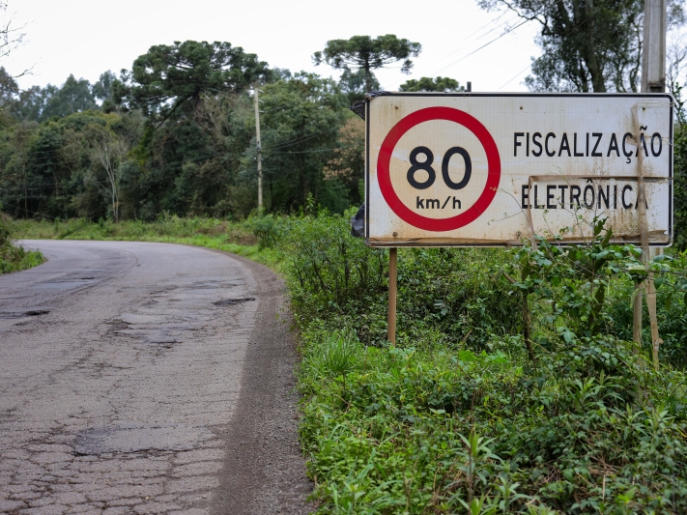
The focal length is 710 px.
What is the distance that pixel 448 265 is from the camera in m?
8.85

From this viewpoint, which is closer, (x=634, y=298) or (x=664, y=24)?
(x=634, y=298)

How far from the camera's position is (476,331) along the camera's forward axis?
7.75m

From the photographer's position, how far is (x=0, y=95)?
76.4 ft

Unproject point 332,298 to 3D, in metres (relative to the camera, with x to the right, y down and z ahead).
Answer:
(-0.13, 0.50, 8.72)

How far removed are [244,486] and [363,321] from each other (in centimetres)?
389

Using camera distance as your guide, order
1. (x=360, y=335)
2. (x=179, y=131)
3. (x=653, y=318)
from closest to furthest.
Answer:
(x=653, y=318) → (x=360, y=335) → (x=179, y=131)

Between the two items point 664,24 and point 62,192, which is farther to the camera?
point 62,192

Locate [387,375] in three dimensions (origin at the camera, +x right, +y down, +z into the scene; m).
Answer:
(0.33, 0.89, 5.31)

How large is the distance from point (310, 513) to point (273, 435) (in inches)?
53.8

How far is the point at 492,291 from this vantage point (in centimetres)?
797

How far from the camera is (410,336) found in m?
7.41

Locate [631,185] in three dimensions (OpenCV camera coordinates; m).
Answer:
(2.33, -0.58, 5.74)

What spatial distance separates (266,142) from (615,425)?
133 feet

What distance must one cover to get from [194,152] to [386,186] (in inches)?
1885

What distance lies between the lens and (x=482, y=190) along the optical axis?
230 inches

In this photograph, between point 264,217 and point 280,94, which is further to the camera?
point 280,94

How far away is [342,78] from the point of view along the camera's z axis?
5622 cm

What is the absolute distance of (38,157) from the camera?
64053 millimetres

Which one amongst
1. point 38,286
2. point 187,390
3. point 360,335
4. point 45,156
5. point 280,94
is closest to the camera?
point 187,390

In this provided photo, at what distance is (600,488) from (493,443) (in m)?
0.78

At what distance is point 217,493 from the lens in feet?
12.8

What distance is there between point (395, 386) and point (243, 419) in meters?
1.18
